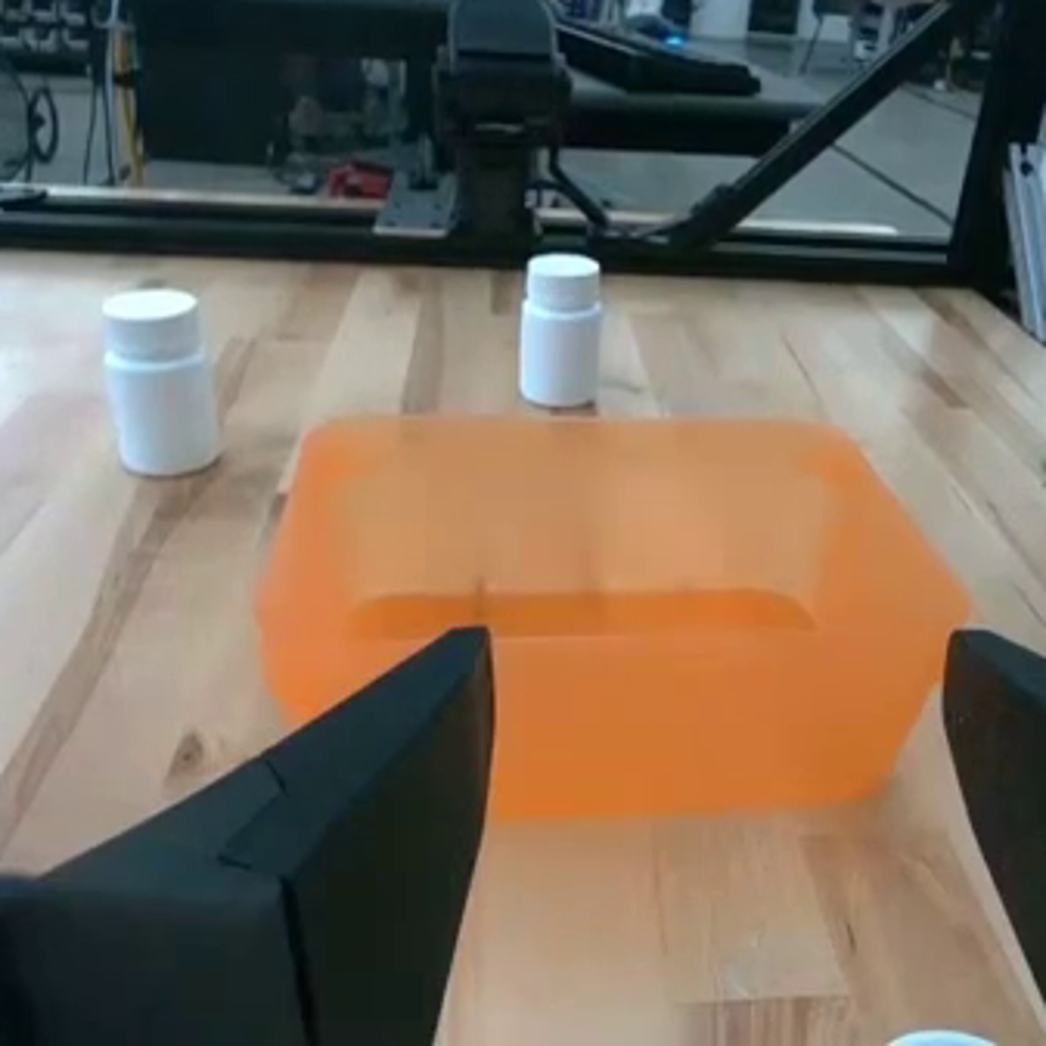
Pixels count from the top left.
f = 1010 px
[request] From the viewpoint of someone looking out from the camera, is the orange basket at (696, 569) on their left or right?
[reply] Right.
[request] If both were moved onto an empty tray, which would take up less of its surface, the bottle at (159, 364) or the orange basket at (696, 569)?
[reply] The bottle.
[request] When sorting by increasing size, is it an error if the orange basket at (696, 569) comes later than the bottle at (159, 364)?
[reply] No.
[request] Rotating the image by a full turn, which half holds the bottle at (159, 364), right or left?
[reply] Left.
